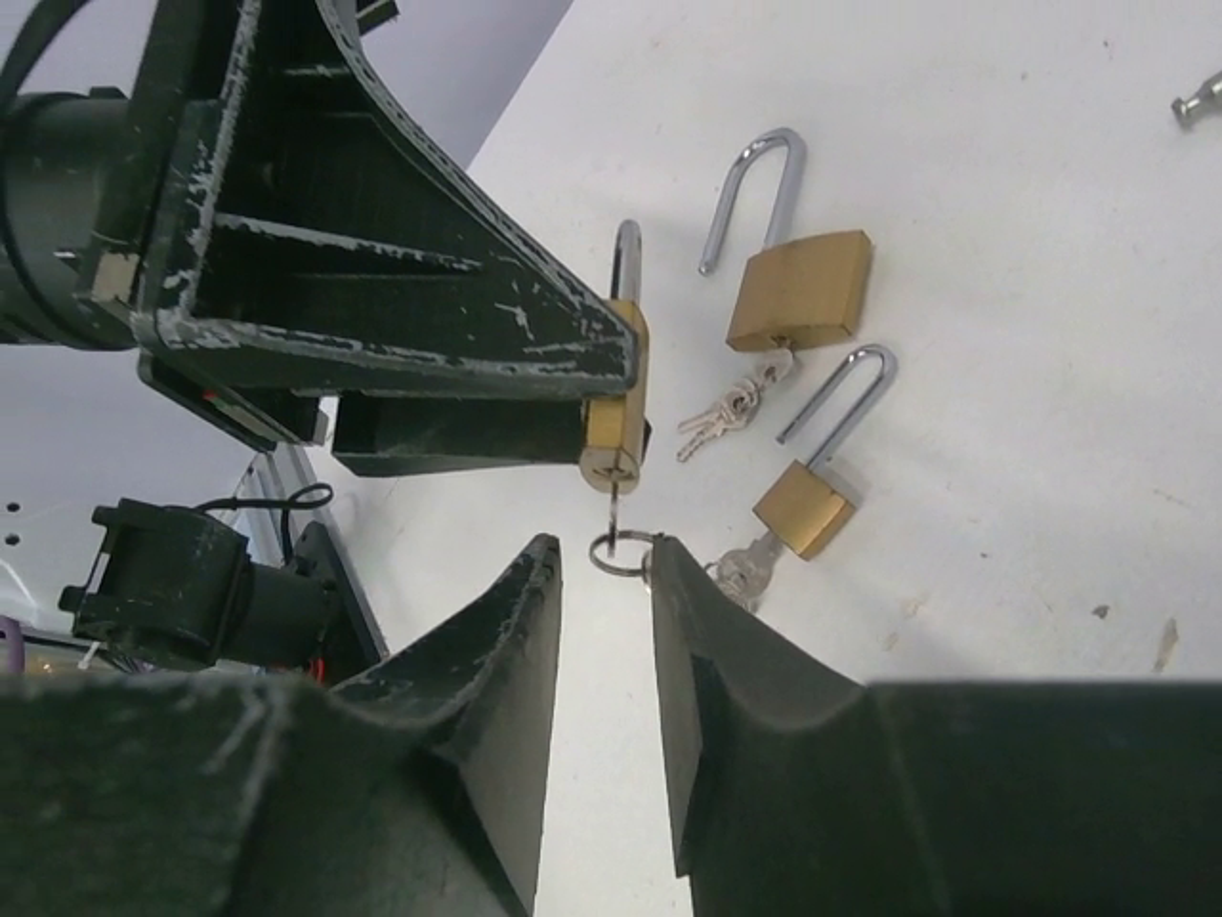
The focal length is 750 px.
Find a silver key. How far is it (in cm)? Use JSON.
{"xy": [745, 568], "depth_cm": 27.8}
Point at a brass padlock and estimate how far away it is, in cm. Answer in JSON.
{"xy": [804, 511], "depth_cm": 26.6}
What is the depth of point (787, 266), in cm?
31.3
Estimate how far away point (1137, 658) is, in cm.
19.4
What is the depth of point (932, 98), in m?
0.315
